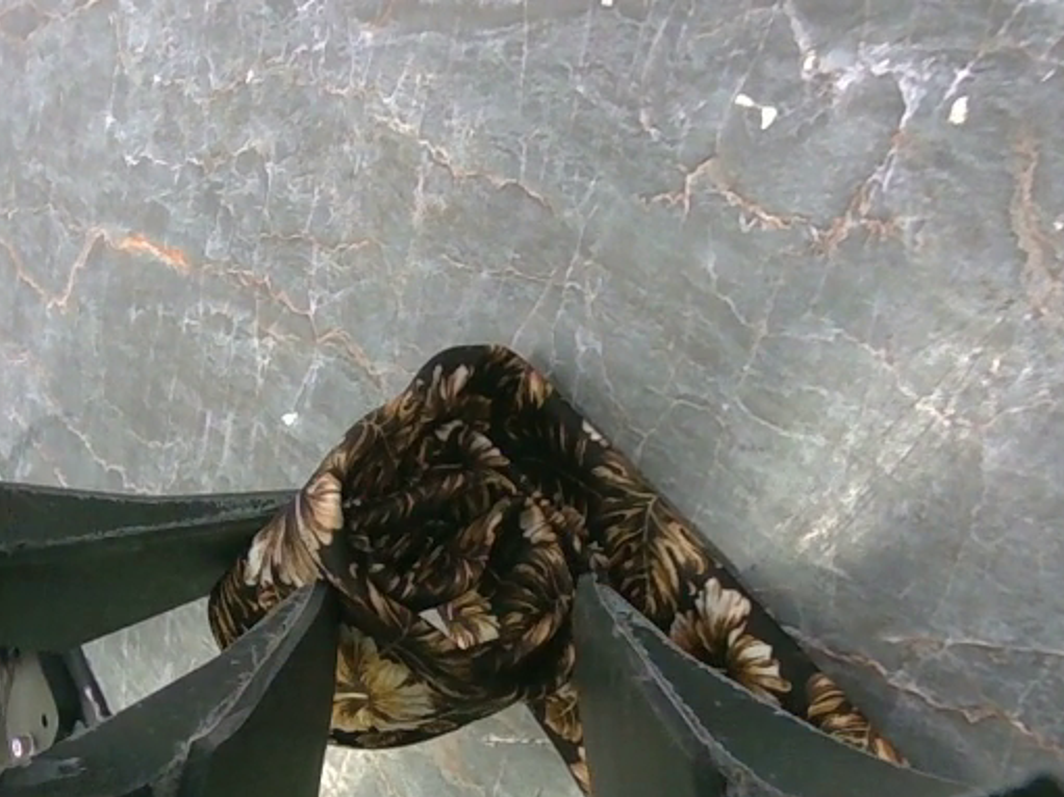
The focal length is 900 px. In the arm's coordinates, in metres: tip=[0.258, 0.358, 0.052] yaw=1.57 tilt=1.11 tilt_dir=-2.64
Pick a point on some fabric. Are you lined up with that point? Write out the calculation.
Fabric: pixel (475, 500)
Spot straight below the gripper: (453, 603)
Offset right in the picture ≈ -0.006 m (measured in the arm's xy plane; from this camera angle, the point appears right of the landing spot)
Offset up in the picture ≈ 0.017 m
Picture right, in the arm's axes = (cos(yaw), sin(yaw)) = (cos(1.57), sin(1.57)) = (0.001, 1.000)
Picture up, in the arm's axes = (-sin(yaw), cos(yaw)) = (-1.000, 0.001)
Move = offset right · picture right + offset up · picture up = -0.006 · (0.001, 1.000) + 0.017 · (-1.000, 0.001) = (-0.017, -0.006) m
Target = tip + move = (0.258, 0.358) + (-0.017, -0.006) = (0.241, 0.352) m
Length of the move = √((-0.017)² + (-0.006)²) = 0.018 m
Lined up (within 0.02 m)? 0.018 < 0.02, so yes
